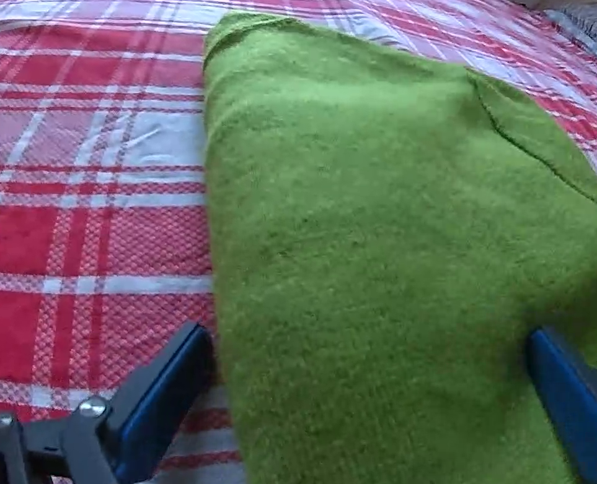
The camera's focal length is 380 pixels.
How far off is the surface at (385, 268) from whoever took this picture? Roughly is fine.
9 centimetres

distance from camera to the surface at (364, 410)? Roughly is fine.
7 centimetres

Compare the depth of the surface at (424, 45) and the surface at (493, 288). Which is farther?
the surface at (424, 45)

How much deeper does the surface at (137, 174) sit in the image than the surface at (521, 337)? Roughly is fine.
6 centimetres

How distant is the surface at (192, 146) from the surface at (137, 174)? Roughly is fine.
3 centimetres

Give me the range from the camera to the surface at (192, 146). Roughly is fine.
17 centimetres

Length of the straight line joining the surface at (385, 268) and the surface at (424, 45)? Roughly is fine.
34 centimetres

